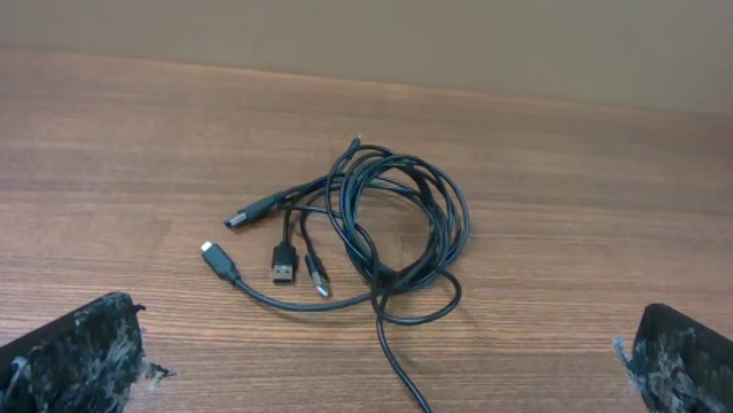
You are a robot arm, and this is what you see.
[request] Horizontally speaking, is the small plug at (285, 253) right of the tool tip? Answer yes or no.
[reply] no
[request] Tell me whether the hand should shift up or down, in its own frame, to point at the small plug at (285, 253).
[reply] down
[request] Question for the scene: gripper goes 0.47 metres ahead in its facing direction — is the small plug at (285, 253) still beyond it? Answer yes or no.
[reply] no
